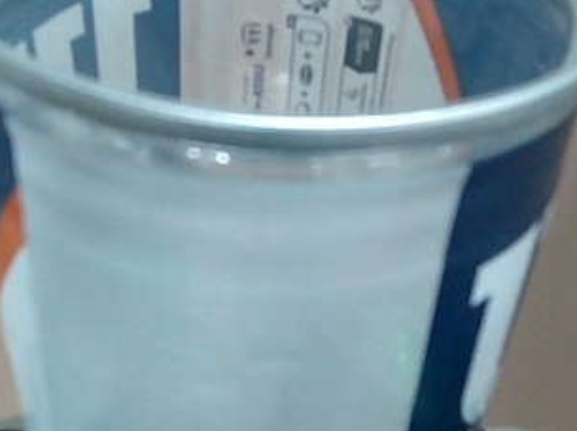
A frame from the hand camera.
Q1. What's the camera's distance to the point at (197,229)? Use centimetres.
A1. 7.4

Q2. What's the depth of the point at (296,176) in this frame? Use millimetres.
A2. 70

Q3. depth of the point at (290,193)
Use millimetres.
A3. 71

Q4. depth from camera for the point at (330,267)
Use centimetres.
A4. 7.7

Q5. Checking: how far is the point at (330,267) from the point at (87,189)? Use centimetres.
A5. 2.6

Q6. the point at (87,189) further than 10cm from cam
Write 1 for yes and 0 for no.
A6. 0

